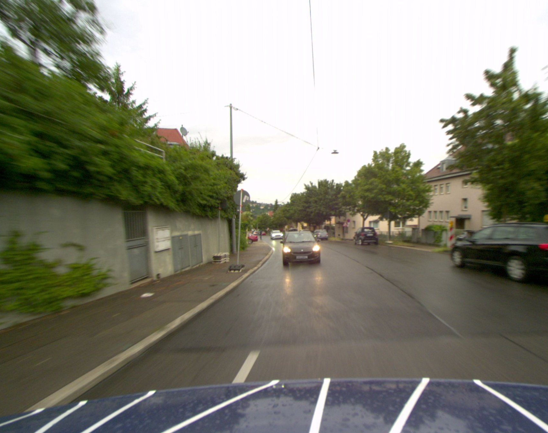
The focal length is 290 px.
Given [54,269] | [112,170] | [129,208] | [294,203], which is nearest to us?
[54,269]

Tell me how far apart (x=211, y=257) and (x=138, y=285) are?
564 cm

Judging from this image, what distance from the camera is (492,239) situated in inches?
283

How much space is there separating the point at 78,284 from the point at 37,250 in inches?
40.4

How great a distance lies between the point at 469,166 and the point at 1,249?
13.3 metres

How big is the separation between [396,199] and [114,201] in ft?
70.8

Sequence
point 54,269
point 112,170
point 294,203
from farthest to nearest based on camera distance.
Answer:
point 294,203 > point 112,170 > point 54,269

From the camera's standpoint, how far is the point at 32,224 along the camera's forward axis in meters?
5.82

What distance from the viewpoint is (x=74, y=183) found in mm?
6312

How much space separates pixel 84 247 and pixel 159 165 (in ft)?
12.0

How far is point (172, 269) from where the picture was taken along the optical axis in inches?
410

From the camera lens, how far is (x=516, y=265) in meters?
6.05

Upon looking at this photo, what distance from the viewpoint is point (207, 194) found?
1243 cm

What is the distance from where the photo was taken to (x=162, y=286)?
30.1ft

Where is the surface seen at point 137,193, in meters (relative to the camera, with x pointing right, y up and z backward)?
(-3.32, 0.54, -8.25)

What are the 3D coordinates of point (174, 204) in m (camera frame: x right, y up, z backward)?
(-3.03, 0.34, -10.15)

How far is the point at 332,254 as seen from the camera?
1687 cm

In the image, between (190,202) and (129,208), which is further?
(190,202)

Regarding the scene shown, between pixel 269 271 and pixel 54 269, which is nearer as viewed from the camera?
pixel 54 269

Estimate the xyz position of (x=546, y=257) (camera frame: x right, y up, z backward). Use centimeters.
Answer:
(589, -88, -529)

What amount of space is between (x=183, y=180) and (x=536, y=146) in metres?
13.4

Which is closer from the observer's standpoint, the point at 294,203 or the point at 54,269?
the point at 54,269

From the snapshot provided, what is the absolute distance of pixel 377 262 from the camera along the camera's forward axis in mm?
12274
